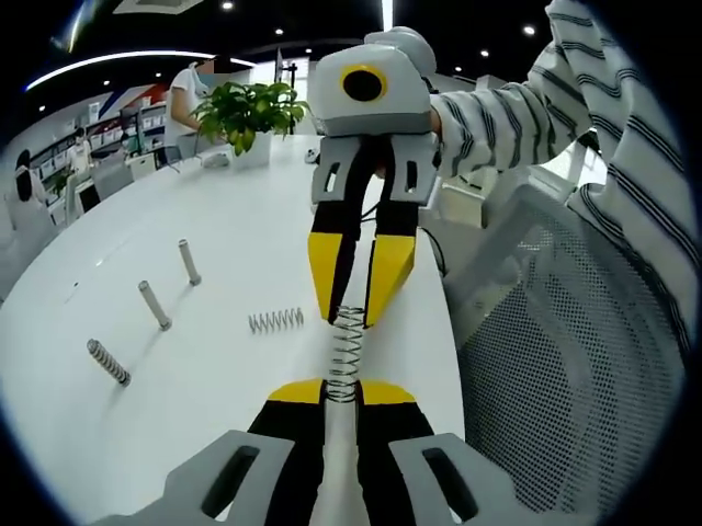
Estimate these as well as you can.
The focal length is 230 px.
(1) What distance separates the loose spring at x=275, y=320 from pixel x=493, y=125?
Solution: 319 mm.
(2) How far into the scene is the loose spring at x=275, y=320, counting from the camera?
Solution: 218 mm.
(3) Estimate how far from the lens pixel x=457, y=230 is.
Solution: 1114 mm.
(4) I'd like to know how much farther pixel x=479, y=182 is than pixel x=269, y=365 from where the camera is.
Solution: 3468 mm.
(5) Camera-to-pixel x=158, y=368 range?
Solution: 150 mm.
